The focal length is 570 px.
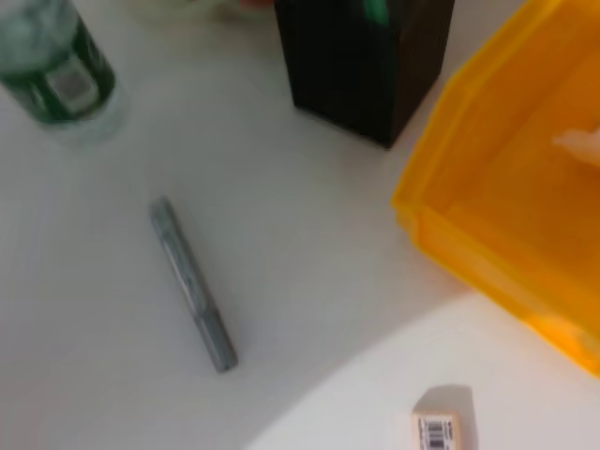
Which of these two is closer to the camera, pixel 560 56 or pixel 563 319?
pixel 563 319

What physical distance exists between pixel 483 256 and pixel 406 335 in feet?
0.232

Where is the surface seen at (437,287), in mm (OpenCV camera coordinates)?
(72, 33, 312)

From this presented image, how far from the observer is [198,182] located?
0.352m

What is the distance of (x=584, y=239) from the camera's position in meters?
0.314

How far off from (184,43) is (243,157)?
10.7cm

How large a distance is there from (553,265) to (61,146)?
1.012 feet

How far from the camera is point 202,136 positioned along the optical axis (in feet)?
1.204

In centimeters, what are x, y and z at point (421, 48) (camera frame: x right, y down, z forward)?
(6.0, -9.3, 29.8)

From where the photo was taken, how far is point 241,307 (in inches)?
12.42

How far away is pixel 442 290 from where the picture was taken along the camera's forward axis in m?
0.311

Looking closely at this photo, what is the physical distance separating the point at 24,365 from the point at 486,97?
27.3 centimetres

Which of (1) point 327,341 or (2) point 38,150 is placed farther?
(2) point 38,150

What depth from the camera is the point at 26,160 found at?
0.370 m

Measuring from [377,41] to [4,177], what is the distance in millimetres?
252

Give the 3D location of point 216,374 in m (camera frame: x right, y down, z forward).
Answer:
(-0.048, 0.078, 0.301)

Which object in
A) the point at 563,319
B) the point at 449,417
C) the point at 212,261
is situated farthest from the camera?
the point at 212,261

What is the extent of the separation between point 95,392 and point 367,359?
0.475 ft

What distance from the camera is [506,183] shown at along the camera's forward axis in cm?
33.3

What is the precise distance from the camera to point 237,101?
1.236 feet

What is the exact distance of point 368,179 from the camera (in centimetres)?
34.4

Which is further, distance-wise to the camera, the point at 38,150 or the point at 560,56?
the point at 38,150

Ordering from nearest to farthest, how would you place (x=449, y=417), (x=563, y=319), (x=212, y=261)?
(x=563, y=319), (x=449, y=417), (x=212, y=261)
